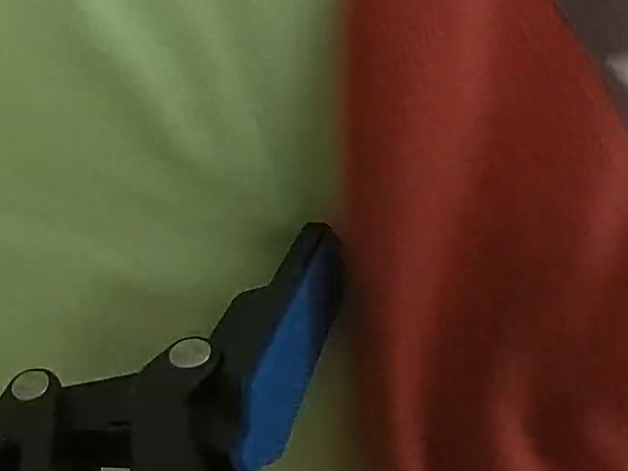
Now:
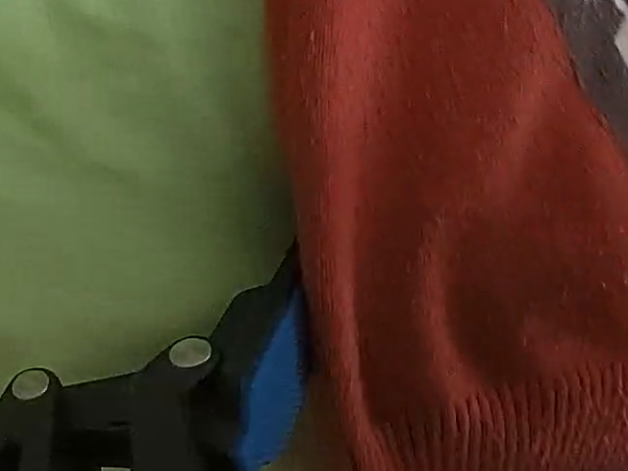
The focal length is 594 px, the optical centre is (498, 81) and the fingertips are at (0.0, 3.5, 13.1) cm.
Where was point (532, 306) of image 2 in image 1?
[598, 401]
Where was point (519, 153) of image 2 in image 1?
[590, 262]
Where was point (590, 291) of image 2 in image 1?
out of view
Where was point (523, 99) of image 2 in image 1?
[597, 212]
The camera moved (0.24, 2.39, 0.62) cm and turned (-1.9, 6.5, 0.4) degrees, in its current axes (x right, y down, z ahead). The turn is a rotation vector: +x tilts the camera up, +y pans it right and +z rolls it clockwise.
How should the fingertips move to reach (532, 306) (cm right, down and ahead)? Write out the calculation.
Match in image 1: (598, 401)
Lens distortion: too large to triangulate
Depth ≈ 13.2 cm
Right of the camera ≈ 0.8 cm
Down from the camera ≈ 5.2 cm
Offset = (right, down, depth) - fingertips = (0.8, 5.2, 13.2) - (0.0, 3.5, 13.1) = (0.8, 1.7, 0.1) cm
Between the fingers? maybe
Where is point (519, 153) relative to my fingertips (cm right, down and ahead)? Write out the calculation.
Match in image 1: (590, 262)
Lens distortion: too large to triangulate
Depth ≈ 14.0 cm
Right of the camera = (x - centre x) · depth / focal length = (519 - 498) · 14.0 / 594 = 0.5 cm
Down from the camera = (y - centre y) · depth / focal length = (153 - 81) · 14.0 / 594 = 1.7 cm
Offset = (right, down, depth) - fingertips = (0.5, 1.7, 14.0) - (0.0, 3.5, 13.1) = (0.5, -1.8, 0.9) cm
Between the fingers? maybe
